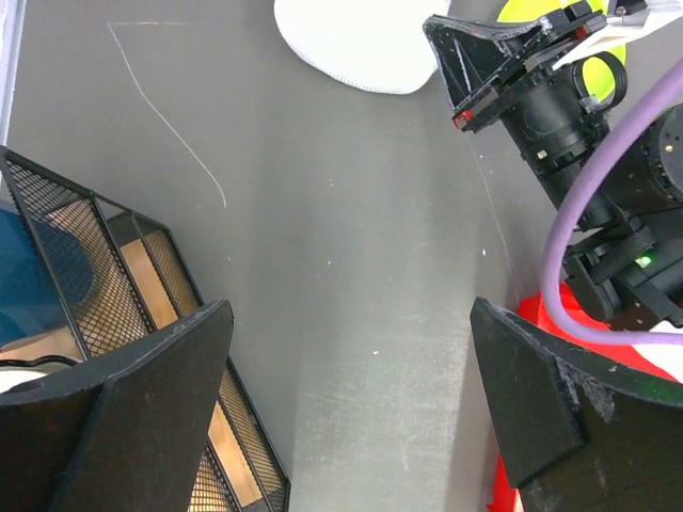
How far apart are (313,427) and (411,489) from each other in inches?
4.80

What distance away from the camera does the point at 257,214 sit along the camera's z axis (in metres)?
0.45

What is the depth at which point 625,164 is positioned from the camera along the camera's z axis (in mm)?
234

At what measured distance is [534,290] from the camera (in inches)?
17.97

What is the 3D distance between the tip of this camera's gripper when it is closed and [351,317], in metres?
0.30

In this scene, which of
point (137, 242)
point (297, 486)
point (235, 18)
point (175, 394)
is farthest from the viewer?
point (235, 18)

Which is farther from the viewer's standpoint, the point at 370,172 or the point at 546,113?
the point at 370,172

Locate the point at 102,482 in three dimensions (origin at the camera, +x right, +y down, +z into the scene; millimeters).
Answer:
(-44, 41, 74)

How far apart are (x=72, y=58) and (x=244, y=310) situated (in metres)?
0.33

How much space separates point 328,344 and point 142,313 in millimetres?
206

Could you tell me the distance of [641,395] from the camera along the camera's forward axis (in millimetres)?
66

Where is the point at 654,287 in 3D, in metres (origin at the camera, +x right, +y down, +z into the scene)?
(0.201, 0.020, 0.269)

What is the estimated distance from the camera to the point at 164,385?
9.7cm

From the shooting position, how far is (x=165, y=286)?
1.114 ft

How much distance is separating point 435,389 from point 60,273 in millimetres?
361

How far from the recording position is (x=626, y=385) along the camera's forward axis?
73 millimetres

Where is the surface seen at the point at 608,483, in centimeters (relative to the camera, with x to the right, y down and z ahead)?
(4.5, 3.9, 7.0)

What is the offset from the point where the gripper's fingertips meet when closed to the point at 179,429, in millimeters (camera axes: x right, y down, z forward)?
(-44, 25, -44)

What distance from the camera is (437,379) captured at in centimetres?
44.3

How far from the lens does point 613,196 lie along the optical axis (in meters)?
0.26

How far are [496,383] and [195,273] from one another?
37.4cm

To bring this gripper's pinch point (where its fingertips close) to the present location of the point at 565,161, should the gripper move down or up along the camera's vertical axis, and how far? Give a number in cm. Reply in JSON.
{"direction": "up", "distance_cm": 8.5}

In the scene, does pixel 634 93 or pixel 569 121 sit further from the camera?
pixel 634 93

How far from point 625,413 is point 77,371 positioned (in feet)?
0.33

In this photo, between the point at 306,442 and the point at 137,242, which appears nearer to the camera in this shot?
the point at 137,242

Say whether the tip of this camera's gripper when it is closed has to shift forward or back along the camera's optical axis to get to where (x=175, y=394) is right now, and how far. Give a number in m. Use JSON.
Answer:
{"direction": "back", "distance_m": 0.046}

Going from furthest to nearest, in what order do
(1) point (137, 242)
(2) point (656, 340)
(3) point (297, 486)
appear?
(3) point (297, 486), (1) point (137, 242), (2) point (656, 340)
